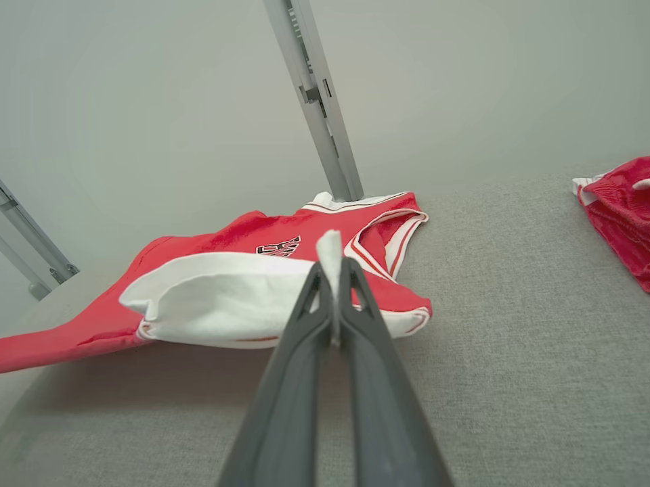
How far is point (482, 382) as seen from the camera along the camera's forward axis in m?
0.199

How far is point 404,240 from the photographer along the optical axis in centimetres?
32.9

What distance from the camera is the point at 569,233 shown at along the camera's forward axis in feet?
0.909

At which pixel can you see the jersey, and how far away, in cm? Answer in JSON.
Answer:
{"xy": [228, 270], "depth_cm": 13.3}

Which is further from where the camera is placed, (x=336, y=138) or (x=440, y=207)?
(x=336, y=138)

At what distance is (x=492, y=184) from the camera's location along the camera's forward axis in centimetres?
39.4

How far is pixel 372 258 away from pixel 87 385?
30.0cm

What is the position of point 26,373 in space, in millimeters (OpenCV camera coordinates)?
(-346, 151, 372)

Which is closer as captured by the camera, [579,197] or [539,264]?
[539,264]

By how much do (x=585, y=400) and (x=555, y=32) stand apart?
2.005ft

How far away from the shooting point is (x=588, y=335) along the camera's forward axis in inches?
7.89

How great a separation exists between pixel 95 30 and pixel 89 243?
66.0 cm

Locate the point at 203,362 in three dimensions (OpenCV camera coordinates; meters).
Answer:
(-0.103, 0.102, 0.284)

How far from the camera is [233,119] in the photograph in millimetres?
742

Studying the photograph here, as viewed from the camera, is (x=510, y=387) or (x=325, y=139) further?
(x=325, y=139)

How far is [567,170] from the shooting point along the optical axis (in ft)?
1.235

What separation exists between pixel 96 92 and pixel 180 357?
77.4 centimetres

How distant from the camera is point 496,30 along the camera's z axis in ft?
1.793
